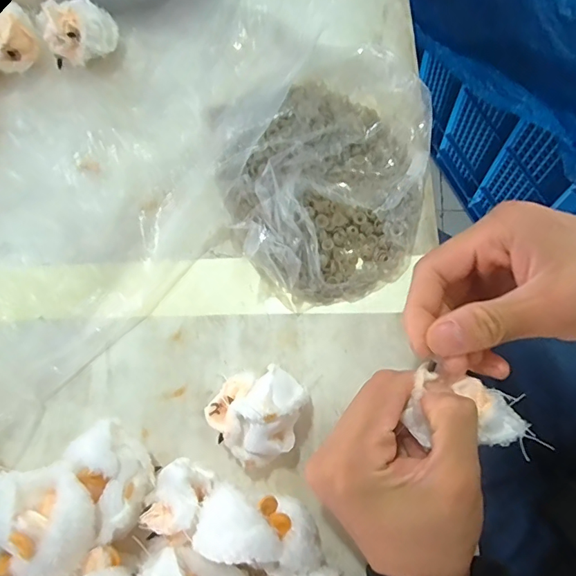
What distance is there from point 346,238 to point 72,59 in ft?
0.915

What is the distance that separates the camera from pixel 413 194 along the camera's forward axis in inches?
12.78

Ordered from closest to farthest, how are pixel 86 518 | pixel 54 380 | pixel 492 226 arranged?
pixel 492 226
pixel 86 518
pixel 54 380

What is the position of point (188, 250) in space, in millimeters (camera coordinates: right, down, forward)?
(-74, -27, 348)

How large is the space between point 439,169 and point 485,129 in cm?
20.9

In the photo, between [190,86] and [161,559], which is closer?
[161,559]

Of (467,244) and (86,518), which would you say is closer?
(467,244)

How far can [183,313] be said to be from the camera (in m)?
0.331

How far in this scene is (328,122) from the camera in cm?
35.4

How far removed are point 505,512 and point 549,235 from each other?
299 millimetres

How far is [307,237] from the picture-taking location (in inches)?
12.49

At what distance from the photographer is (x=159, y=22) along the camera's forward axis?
421mm

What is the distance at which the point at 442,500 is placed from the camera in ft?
0.650

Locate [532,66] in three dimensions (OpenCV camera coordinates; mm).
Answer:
(381, -342, 708)

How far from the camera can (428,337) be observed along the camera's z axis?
22.3cm

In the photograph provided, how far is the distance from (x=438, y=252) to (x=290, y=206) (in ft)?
0.387

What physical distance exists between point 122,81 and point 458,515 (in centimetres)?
41.2

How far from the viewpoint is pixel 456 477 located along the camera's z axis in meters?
0.200

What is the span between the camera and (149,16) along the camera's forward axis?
42.4 centimetres

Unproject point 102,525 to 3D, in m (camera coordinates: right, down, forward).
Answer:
(-0.104, 0.134, 0.256)

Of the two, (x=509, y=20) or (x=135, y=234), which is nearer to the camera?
(x=135, y=234)

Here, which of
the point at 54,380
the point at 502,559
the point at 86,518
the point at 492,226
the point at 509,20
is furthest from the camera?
the point at 509,20

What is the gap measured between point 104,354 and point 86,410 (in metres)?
0.039
